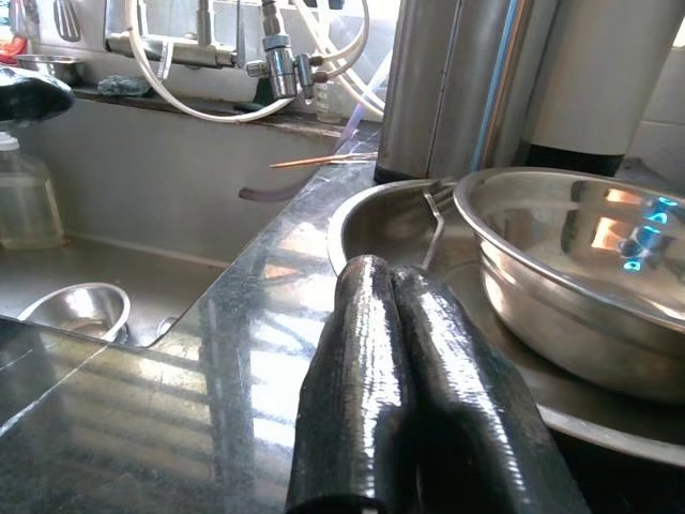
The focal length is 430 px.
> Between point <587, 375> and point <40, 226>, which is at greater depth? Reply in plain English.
Between point <587, 375> and point <40, 226>, the greater distance from the camera belongs to point <40, 226>.
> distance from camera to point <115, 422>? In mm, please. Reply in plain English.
Point <115, 422> lies at roughly 127 millimeters from the camera.
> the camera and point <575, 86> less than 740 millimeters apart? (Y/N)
Y
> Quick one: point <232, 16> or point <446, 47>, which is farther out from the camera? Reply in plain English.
Between point <232, 16> and point <446, 47>, the one that lies farther from the camera is point <232, 16>.
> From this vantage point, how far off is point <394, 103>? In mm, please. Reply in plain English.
Point <394, 103> lies at roughly 328 millimeters from the camera.
